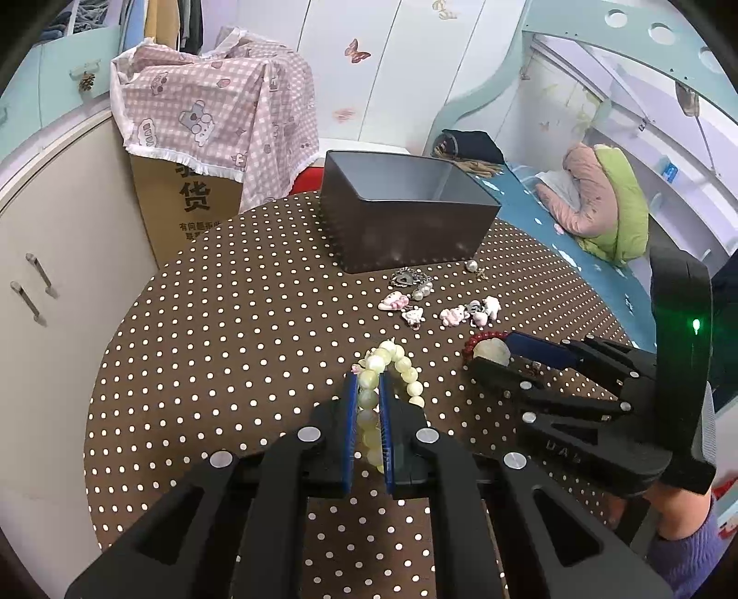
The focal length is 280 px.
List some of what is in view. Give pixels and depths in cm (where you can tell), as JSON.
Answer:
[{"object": "green bead bracelet", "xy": [392, 369]}, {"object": "dotted tablecloth", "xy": [208, 323], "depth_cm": 17.1}]

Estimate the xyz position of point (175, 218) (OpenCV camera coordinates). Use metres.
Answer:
(-0.624, -0.290, 0.725)

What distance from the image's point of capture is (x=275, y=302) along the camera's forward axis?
195 mm

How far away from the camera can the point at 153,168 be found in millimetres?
571

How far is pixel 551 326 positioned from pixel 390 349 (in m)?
0.199

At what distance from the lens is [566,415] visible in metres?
0.114

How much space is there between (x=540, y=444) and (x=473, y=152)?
144.4 cm

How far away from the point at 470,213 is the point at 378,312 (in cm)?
11.4

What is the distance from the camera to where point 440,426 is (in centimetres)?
16.2

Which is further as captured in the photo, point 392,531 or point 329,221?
point 329,221

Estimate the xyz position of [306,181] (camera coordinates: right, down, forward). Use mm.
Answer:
(-275, -544, 1105)

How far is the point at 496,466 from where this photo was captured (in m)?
0.061

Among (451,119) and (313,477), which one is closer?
(313,477)

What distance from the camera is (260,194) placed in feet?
2.064

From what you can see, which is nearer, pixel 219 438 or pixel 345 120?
pixel 219 438

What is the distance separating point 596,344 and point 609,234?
1.381 m

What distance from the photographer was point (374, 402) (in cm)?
11.9

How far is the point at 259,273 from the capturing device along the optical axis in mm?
208
